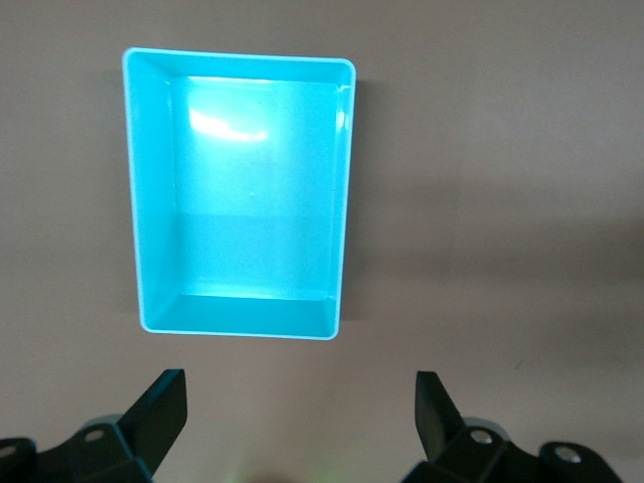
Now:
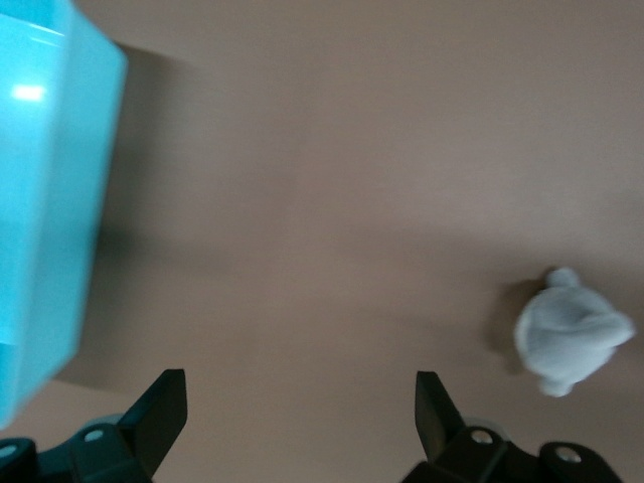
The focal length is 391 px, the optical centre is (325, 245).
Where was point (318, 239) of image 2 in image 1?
[486, 184]
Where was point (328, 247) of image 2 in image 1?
[494, 187]
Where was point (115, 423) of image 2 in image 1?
on the gripper
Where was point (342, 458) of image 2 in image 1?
[520, 336]
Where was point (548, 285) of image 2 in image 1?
out of view
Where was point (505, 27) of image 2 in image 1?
[605, 0]
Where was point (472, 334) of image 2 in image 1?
[604, 229]
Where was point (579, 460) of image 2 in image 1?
on the gripper
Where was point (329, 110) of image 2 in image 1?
[483, 92]
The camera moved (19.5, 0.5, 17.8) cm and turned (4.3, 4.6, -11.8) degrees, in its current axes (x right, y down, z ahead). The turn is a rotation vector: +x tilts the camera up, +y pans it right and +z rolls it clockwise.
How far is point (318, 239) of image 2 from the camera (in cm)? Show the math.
In image 1: (486, 184)
Lens distortion: small
Corrected for the turn = (486, 184) rotated by (-4.3, -4.6, 11.8) degrees = (455, 245)
Shift in x = 455 − 318 = 137 px
Pixels from centre = 455 − 325 = 130 px
Depth = (focal length × move right − pixels from centre × move ahead) / shift = (391 × 19.5 − 130 × 17.8) / 137 = (7624.5 − 2314) / 137 = 5310.5 / 137 = 38.8 cm
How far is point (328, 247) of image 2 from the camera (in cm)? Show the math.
In image 1: (494, 187)
Lens distortion: small
Corrected for the turn = (494, 187) rotated by (-4.3, -4.6, 11.8) degrees = (462, 249)
Shift in x = 462 − 328 = 134 px
Pixels from centre = 462 − 325 = 137 px
Depth = (focal length × move right − pixels from centre × move ahead) / shift = (391 × 19.5 − 137 × 17.8) / 134 = (7624.5 − 2438.6) / 134 = 5185.9 / 134 = 38.7 cm
